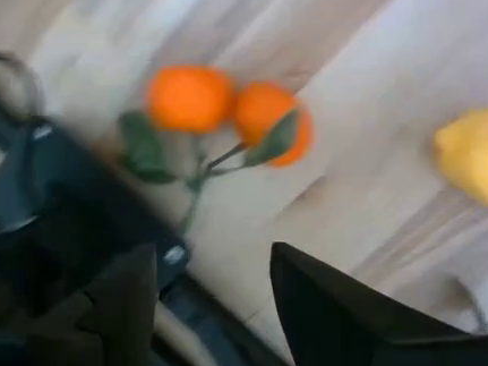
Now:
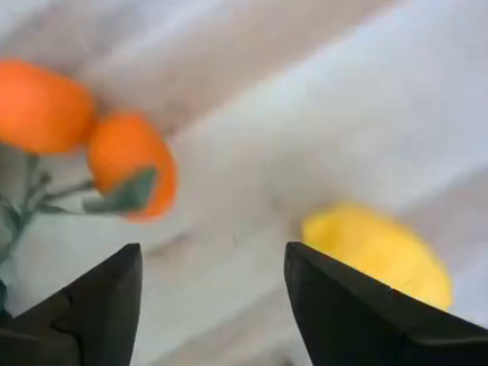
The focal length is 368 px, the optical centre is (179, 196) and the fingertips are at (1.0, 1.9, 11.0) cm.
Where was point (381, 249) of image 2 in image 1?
out of view
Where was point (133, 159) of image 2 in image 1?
[271, 115]
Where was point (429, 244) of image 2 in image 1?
out of view
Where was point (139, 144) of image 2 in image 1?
[274, 102]
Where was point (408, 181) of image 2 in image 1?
out of view
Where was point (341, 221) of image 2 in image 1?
[474, 123]
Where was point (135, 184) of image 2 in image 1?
[278, 131]
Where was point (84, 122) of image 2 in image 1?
[227, 99]
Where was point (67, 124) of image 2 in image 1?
[216, 102]
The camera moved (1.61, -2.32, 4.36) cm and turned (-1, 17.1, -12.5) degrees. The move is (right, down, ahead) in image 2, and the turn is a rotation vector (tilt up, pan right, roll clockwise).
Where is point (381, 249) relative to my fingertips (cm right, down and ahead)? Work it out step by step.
Match in image 1: out of view, so can't triangulate
Depth: about 14.9 cm
Right of the camera = (x - centre x) * depth / focal length = (381 - 179) * 14.9 / 368 = 8.2 cm
Down from the camera = (y - centre y) * depth / focal length = (249 - 196) * 14.9 / 368 = 2.1 cm
From the fingertips = (right, down, depth) - fingertips = (8.2, 2.1, 14.9) - (1.0, 1.9, 11.0) = (7.2, 0.2, 3.9) cm
If I closed now, would that point be between the fingertips? no
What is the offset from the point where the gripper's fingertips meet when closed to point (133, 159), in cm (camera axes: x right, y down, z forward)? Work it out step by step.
Match in image 1: (271, 115)
Lens distortion: small
Without the rotation = (271, 115) rotated by (1, -17.1, 12.5) degrees = (176, 121)
Parallax in x = 176 - 133 = 43 px
Pixels from centre = 176 - 179 = -3 px
Depth = (focal length * move right - pixels from centre * move ahead) / parallax = (368 * 1.61 - (-3) * 4.36) / 43 = (592.48 - (-13.08)) / 43 = 605.56 / 43 = 14.1 cm
Right of the camera = (x - centre x) * depth / focal length = (133 - 179) * 14.1 / 368 = -1.8 cm
Down from the camera = (y - centre y) * depth / focal length = (159 - 196) * 14.1 / 368 = -1.4 cm
From the fingertips = (right, down, depth) - fingertips = (-1.8, -1.4, 14.1) - (1.0, 1.9, 11.0) = (-2.8, -3.3, 3.1) cm
If I closed now, would that point be between the fingertips? no
